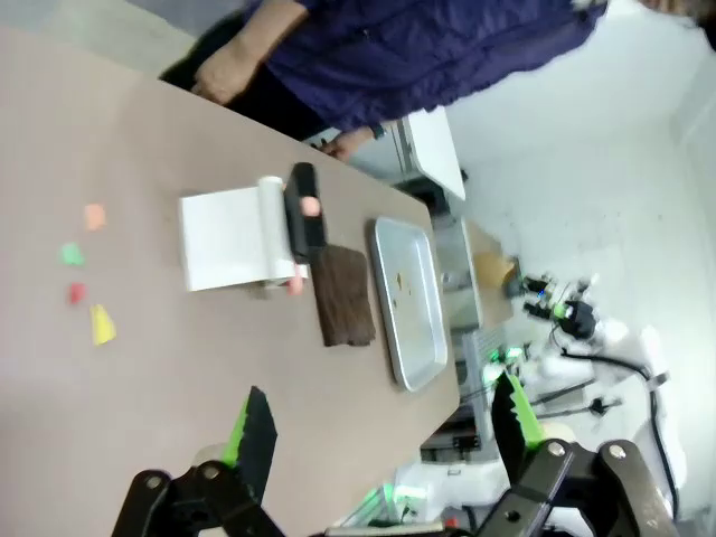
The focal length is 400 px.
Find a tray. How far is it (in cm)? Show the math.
Position in the image: (406, 280)
Opposite edges: (395, 220), (425, 384)
Apparent size = √((425 − 395)² + (384 − 220)²) = 167 px
Real size ≈ 36.7 cm
Distance from the camera = focal length × real size ÷ apparent size = 400 × 36.7 ÷ 167 = 87.9 cm
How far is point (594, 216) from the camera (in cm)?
360.8
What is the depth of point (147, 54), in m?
1.142
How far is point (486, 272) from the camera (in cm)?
212.9
